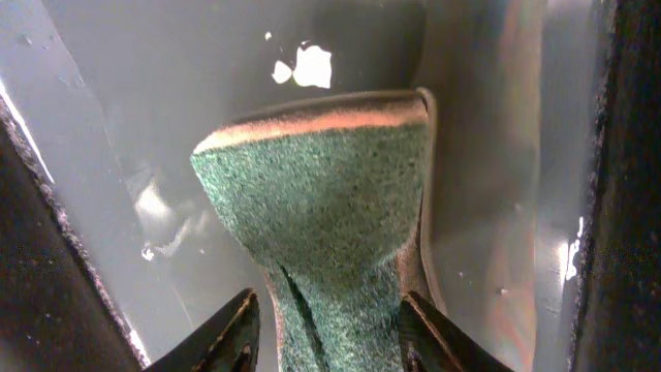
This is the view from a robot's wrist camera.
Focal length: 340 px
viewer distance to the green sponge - 7.3 cm
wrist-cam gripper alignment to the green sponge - 0.3 cm left, then 4.4 cm up
